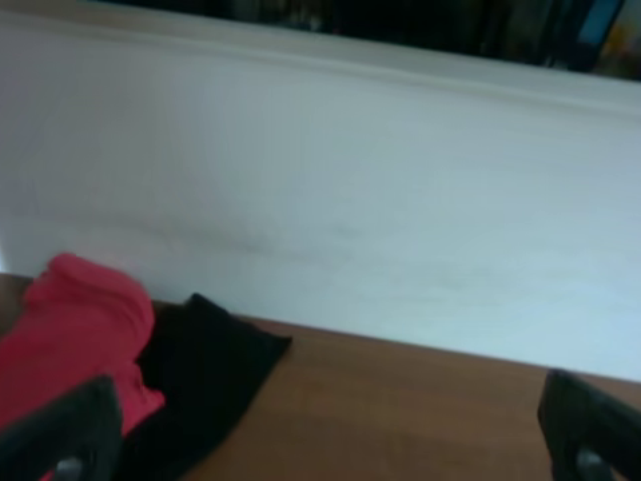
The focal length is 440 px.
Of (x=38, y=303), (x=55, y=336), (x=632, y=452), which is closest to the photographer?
(x=632, y=452)

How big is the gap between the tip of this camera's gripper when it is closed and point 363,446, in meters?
0.442

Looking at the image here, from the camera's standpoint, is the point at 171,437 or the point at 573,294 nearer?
the point at 171,437

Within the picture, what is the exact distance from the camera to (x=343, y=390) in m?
0.550

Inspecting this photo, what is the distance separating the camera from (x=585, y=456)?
0.080 m

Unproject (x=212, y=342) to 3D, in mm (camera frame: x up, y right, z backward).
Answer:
(-134, -141, -573)

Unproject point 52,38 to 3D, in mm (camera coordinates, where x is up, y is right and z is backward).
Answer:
(222, -294, -480)

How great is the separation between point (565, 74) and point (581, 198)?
0.462 feet

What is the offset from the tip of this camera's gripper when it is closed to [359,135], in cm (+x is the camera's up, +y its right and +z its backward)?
(15.2, 4.3, -39.3)

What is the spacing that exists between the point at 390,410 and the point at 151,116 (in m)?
0.455

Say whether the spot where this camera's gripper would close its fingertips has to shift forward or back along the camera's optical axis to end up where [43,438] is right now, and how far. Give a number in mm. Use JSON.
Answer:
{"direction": "back", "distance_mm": 24}

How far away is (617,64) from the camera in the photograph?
47.7 cm

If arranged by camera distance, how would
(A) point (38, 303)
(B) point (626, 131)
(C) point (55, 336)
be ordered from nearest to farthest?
(B) point (626, 131)
(C) point (55, 336)
(A) point (38, 303)

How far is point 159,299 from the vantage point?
658 millimetres

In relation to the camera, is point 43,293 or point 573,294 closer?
point 573,294

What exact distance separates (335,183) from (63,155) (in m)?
0.347

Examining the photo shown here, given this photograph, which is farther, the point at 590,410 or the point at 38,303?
the point at 38,303

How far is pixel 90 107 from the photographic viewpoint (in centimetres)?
51.6

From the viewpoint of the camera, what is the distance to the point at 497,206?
0.508m

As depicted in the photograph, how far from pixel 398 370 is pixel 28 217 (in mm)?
556

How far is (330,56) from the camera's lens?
1.484 ft

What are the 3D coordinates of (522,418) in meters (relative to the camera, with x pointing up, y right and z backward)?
(-0.227, 0.258, -0.541)

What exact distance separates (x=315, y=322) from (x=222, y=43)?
0.387 metres

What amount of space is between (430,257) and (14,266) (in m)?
0.617

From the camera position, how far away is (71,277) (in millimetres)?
612

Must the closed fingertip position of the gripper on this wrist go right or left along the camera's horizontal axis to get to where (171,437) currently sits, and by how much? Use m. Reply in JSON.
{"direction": "left", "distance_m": 0.160}

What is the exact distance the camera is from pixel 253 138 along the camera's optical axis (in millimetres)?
508
